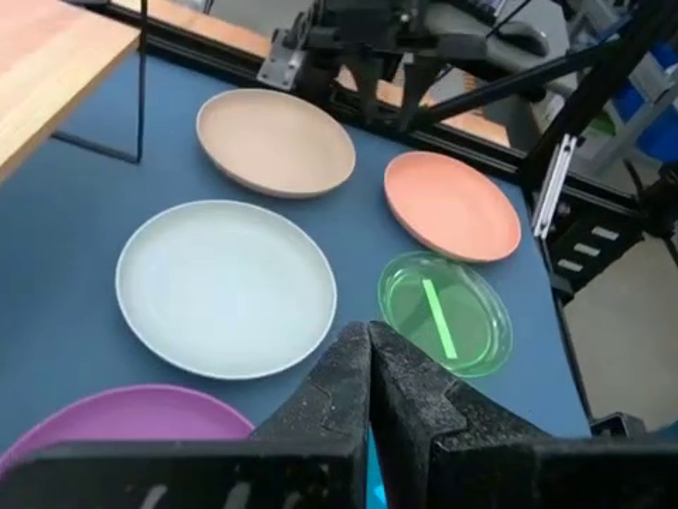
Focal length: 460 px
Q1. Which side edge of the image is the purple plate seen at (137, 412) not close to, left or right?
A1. Right

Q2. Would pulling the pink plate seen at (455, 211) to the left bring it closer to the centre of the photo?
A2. Yes

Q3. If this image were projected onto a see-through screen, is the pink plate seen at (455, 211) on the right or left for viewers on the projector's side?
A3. Right

